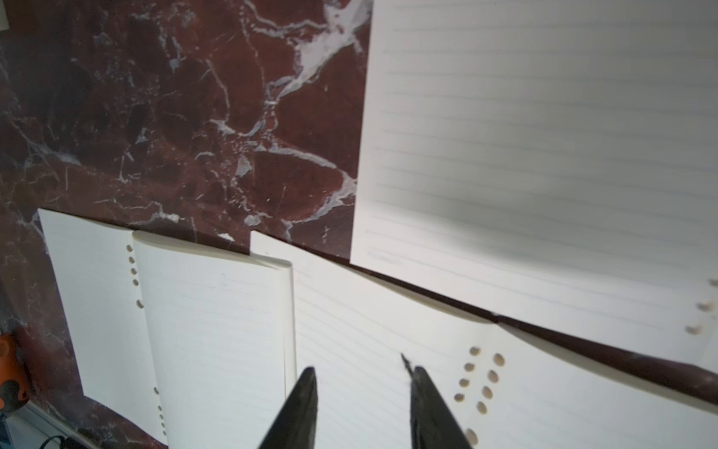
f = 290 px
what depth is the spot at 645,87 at 9.9 cm
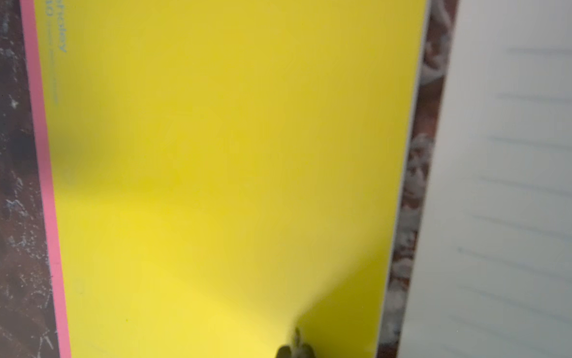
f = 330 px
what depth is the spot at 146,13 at 10.6 cm
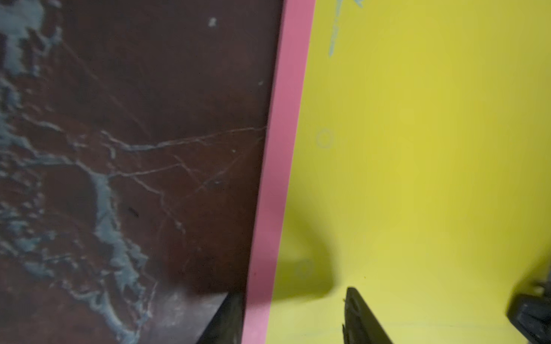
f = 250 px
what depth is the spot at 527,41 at 9.8 cm
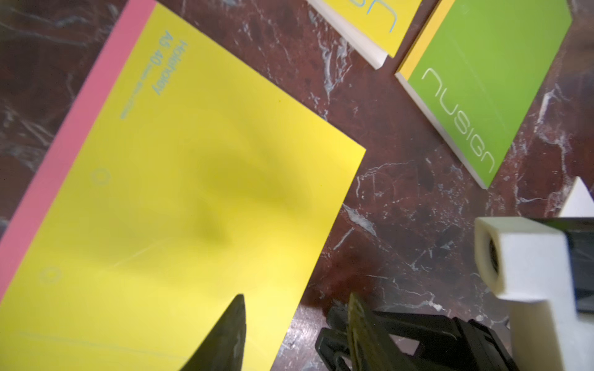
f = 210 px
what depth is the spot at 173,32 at 10.7 cm
